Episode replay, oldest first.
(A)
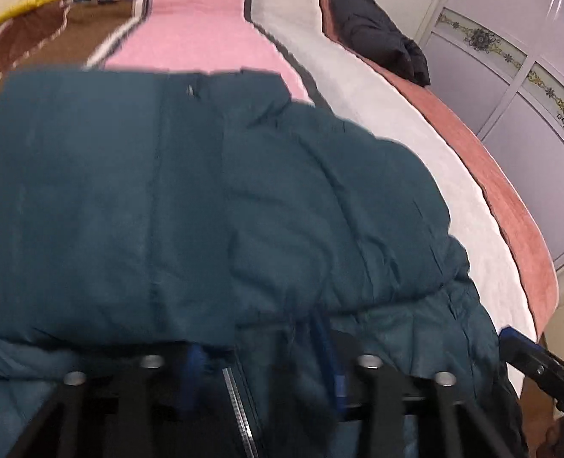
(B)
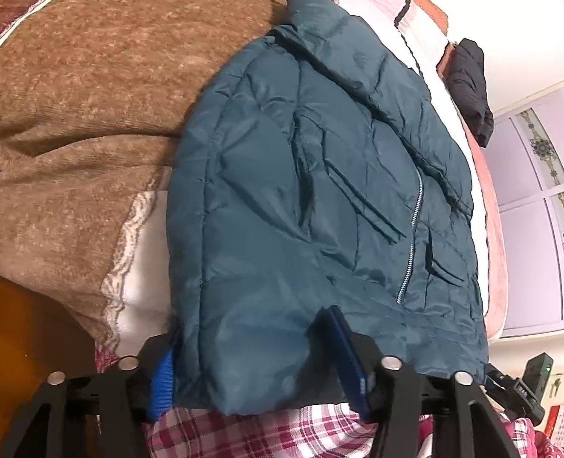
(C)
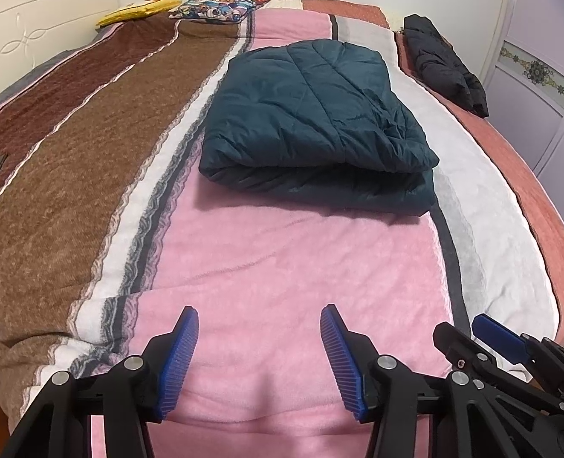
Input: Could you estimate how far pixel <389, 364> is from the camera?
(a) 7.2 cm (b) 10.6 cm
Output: (a) 7.2 cm
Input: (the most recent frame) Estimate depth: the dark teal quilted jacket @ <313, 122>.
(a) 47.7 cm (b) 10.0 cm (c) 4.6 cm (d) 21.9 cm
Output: (d) 21.9 cm
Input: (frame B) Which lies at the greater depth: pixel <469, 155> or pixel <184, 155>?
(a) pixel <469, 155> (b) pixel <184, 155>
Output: (a) pixel <469, 155>
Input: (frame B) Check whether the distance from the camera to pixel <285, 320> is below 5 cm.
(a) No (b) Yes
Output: (a) No
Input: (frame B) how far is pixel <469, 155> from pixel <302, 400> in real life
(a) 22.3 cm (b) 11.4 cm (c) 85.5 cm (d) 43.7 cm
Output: (c) 85.5 cm
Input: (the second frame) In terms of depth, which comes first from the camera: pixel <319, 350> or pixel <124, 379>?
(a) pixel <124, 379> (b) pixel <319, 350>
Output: (a) pixel <124, 379>
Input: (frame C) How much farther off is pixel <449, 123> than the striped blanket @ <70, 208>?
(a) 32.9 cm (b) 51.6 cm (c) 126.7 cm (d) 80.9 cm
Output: (a) 32.9 cm
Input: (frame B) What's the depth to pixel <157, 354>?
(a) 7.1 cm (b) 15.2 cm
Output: (a) 7.1 cm
